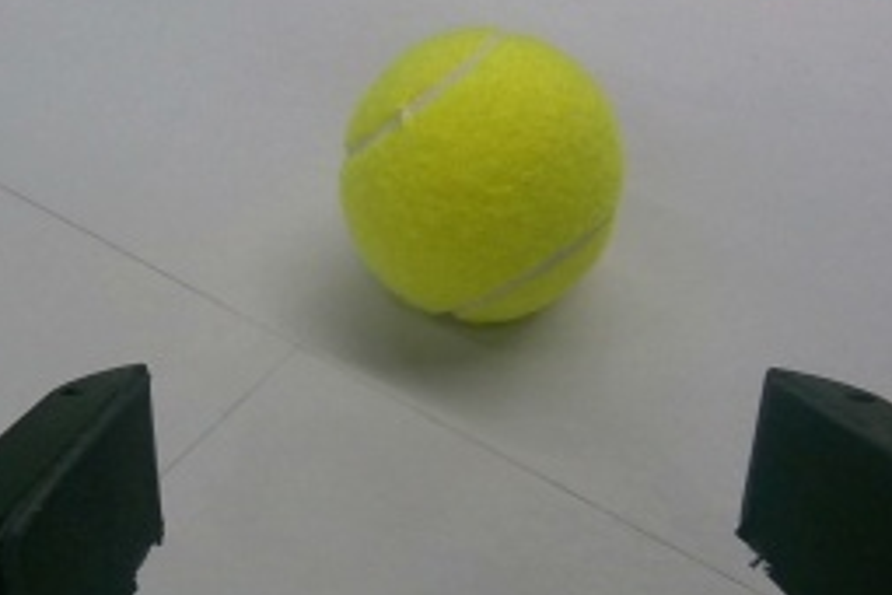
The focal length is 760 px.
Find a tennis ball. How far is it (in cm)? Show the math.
Pixel: (480, 176)
Edges: (452, 318), (508, 36)
Span in the image = √((508 − 452)² + (318 − 36)²) = 288 px
Physical span ≈ 6.2 cm
Distance from the camera = focal length × physical span / span in the image = 760 × 6.2 / 288 = 16.4 cm
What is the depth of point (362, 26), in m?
0.31
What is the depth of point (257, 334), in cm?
19.9
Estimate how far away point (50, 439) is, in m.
0.08
